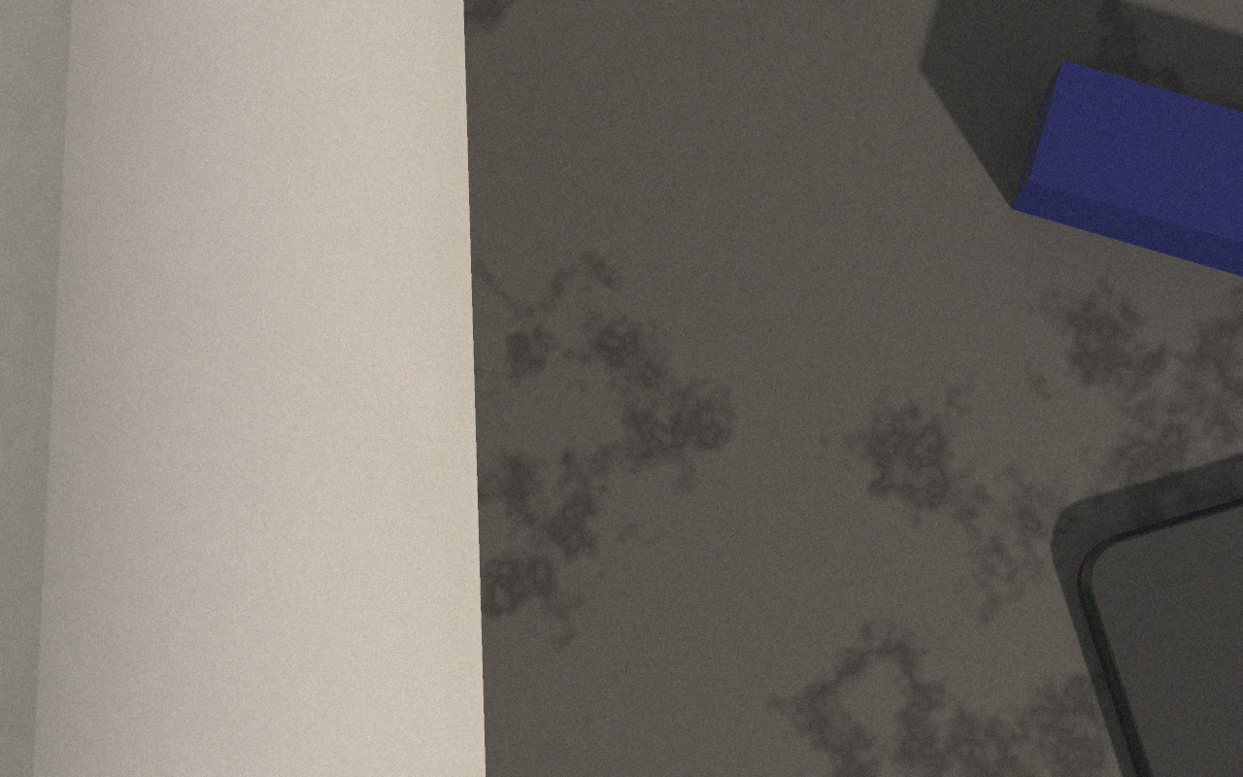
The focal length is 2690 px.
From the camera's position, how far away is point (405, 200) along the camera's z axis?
34.2 cm

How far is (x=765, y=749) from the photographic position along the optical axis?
591 millimetres

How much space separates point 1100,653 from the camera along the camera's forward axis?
1.939 feet

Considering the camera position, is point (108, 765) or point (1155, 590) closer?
point (108, 765)

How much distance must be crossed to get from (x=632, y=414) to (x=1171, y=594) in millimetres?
125

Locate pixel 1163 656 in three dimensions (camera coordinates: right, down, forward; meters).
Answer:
(0.119, 0.058, 0.588)

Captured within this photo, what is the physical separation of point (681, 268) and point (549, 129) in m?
0.044

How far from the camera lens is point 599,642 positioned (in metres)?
0.595

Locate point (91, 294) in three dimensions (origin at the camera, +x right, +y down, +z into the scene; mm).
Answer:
(-63, -11, 318)

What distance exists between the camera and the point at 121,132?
0.328m

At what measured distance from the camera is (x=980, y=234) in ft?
2.013

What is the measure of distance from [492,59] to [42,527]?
0.329 metres

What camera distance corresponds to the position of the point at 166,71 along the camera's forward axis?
1.089 feet

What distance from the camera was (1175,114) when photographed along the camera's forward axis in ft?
1.948

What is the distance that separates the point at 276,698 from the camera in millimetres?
299

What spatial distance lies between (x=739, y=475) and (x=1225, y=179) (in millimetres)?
125

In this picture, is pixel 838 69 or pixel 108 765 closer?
pixel 108 765

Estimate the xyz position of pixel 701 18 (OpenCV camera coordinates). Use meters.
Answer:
(0.019, -0.085, 0.622)

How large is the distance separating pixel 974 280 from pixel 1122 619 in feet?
0.275
